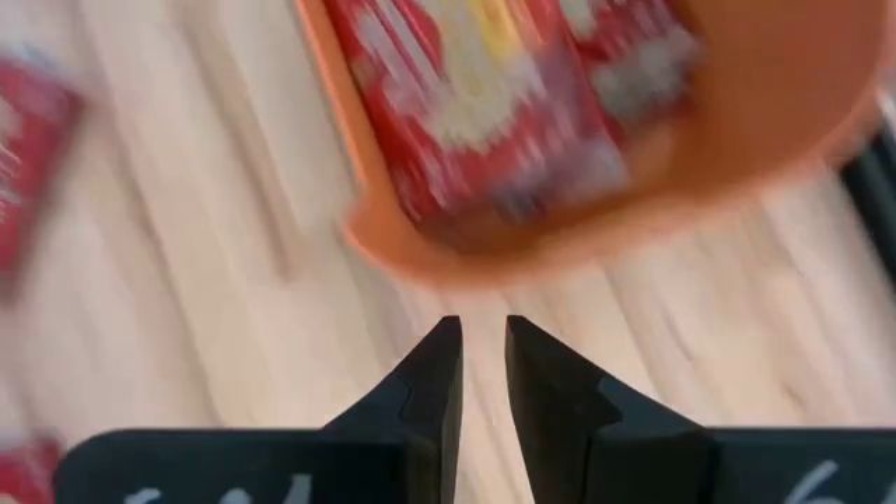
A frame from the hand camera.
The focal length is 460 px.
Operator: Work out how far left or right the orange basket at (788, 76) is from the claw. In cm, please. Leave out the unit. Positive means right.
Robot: +12.0
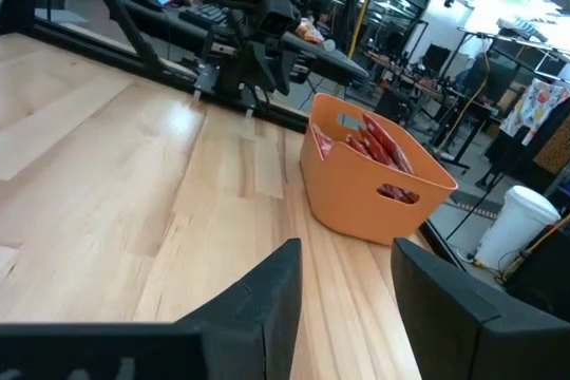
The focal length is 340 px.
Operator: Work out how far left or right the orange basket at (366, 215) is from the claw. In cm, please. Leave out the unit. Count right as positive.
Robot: +5.1
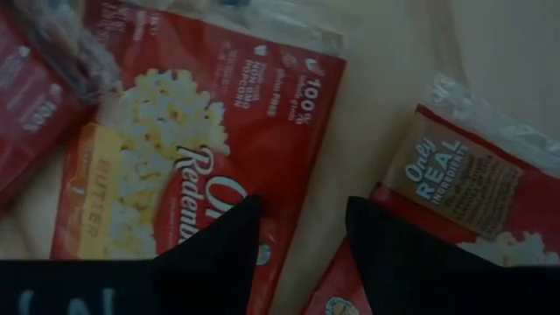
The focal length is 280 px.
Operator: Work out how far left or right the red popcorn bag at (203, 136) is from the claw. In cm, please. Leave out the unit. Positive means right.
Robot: -4.0
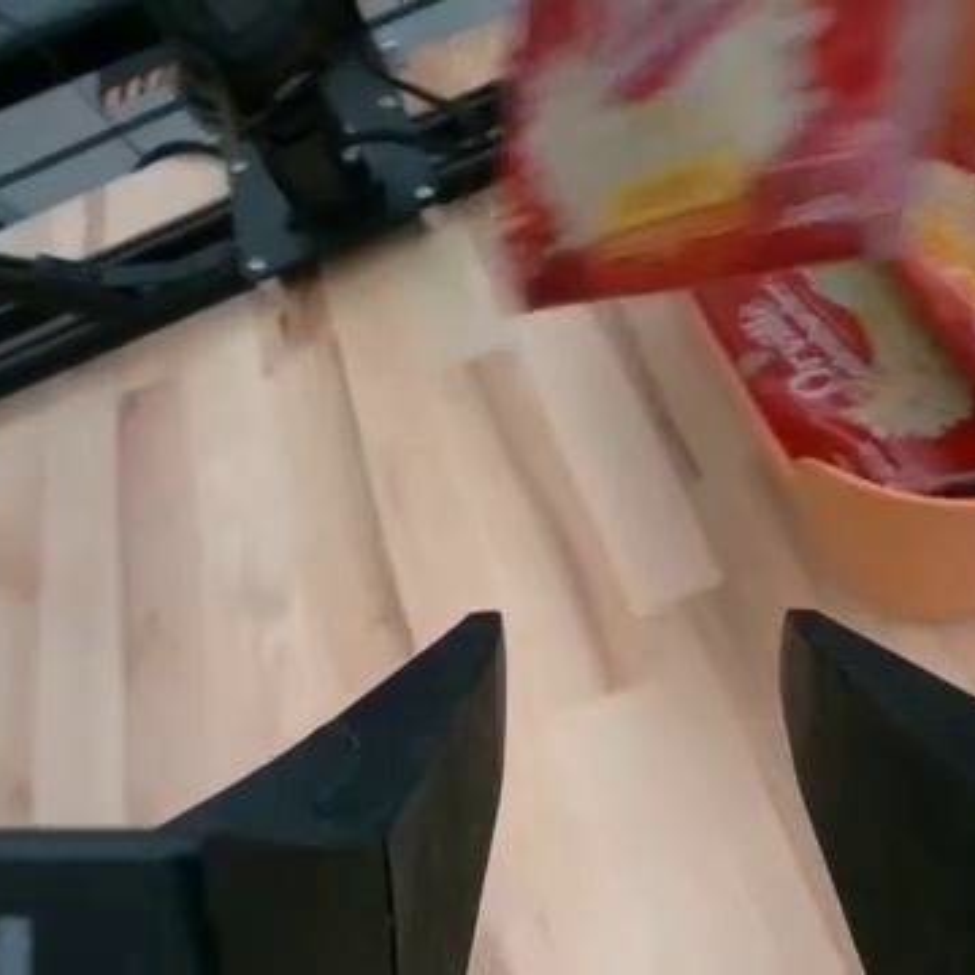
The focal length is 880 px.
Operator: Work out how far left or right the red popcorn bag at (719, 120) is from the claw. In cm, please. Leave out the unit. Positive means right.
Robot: +2.7
